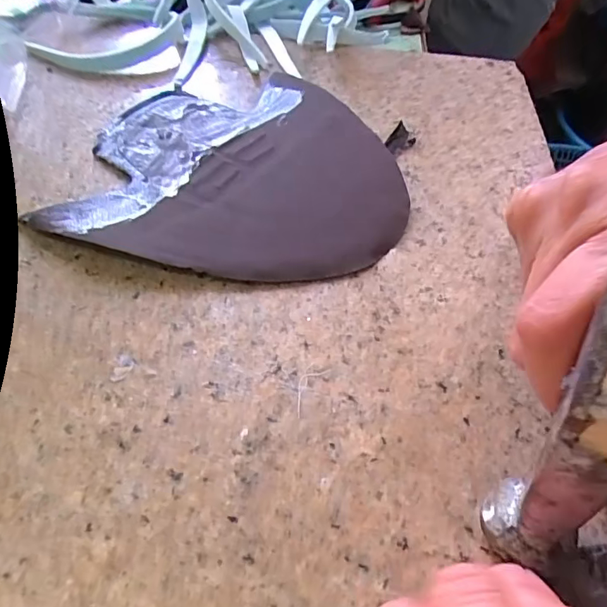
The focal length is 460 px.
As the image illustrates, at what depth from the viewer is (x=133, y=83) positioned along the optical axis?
0.314 meters

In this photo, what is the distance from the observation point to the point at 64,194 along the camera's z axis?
24.6cm

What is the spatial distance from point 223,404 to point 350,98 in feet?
0.775

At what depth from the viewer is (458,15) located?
0.912 metres

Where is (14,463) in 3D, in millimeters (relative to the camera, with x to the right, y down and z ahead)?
(-100, 55, 160)

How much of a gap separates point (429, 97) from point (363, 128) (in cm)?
7.3

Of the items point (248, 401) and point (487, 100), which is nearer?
point (248, 401)

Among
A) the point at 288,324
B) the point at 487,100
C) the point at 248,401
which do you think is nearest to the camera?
the point at 248,401

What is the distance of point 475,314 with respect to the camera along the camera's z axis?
0.210m

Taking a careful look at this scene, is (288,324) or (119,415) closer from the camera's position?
(119,415)

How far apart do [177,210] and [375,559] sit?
177 mm

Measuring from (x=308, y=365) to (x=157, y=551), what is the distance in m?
0.083

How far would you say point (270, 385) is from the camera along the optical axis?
18.3 cm

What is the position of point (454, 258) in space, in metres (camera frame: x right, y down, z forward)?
(0.075, -0.023, 0.231)

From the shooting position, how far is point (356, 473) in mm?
163

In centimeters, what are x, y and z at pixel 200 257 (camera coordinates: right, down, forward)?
(-4.7, -2.1, 21.2)

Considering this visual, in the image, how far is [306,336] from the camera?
0.648 feet

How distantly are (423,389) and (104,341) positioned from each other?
132 millimetres

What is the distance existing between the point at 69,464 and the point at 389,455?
0.113 metres

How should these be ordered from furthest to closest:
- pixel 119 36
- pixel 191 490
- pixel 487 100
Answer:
pixel 119 36
pixel 487 100
pixel 191 490

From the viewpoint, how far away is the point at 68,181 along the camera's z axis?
253 mm

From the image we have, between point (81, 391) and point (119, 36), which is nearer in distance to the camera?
point (81, 391)

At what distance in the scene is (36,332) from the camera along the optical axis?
0.192 m
